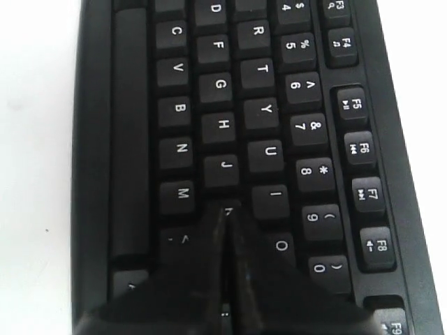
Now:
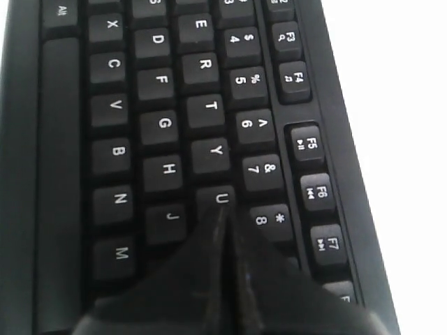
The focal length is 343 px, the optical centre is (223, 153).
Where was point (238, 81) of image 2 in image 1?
[288, 46]
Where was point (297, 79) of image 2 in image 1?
[345, 45]
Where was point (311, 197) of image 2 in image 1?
[353, 152]
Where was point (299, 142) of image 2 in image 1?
[345, 102]
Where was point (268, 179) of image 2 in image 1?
[314, 135]
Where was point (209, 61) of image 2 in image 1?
[261, 28]
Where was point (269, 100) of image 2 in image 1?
[317, 64]
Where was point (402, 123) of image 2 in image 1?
out of view
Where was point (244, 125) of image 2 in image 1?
[292, 86]
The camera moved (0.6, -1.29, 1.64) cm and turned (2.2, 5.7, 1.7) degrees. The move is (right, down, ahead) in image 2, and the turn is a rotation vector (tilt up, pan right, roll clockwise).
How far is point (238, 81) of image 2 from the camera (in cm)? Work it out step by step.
Match in image 1: (288, 46)
Lens distortion: small
Without the rotation = (288, 46) rotated by (-2.2, -5.7, -1.7) degrees = (250, 60)
Shift in y = 60 - 81 = -21 px
Pixels from centre = 60 - 153 = -93 px
Depth = (focal length * move down - pixels from centre * move ahead) / shift = (343 * (-1.29) - (-93) * 1.64) / (-21) = (-442.47 - (-152.52)) / (-21) = -289.95 / (-21) = 13.8 cm
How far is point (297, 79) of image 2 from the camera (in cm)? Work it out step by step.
Match in image 1: (345, 45)
Lens distortion: small
Without the rotation = (345, 45) rotated by (-2.2, -5.7, -1.7) degrees = (304, 59)
Shift in y = 59 - 79 = -20 px
Pixels from centre = 59 - 153 = -94 px
Depth = (focal length * move down - pixels from centre * move ahead) / shift = (343 * (-1.29) - (-94) * 1.64) / (-20) = (-442.47 - (-154.16)) / (-20) = -288.31 / (-20) = 14.4 cm
